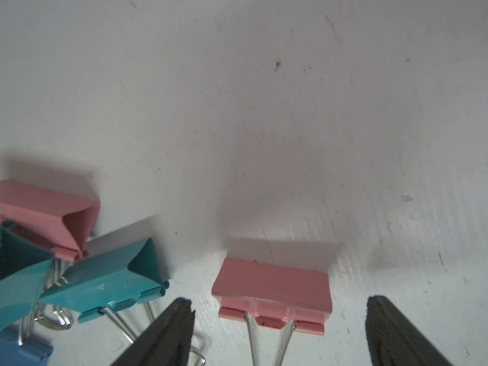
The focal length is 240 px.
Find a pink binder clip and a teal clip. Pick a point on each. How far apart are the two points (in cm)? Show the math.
Pink binder clip: pixel (282, 296), depth ≈ 9.8 cm
Teal clip: pixel (114, 279), depth ≈ 10.6 cm
Difference in the image plane ≈ 7.4 cm
Depth difference = 10.6 - 9.8 = 0.8 cm
Distance = √(difference in the image plane² + depth difference²) = √(7.4² + 0.8²) = 7.4 cm
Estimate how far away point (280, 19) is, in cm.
9.1
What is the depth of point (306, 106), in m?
0.10
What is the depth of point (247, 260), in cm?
11.3
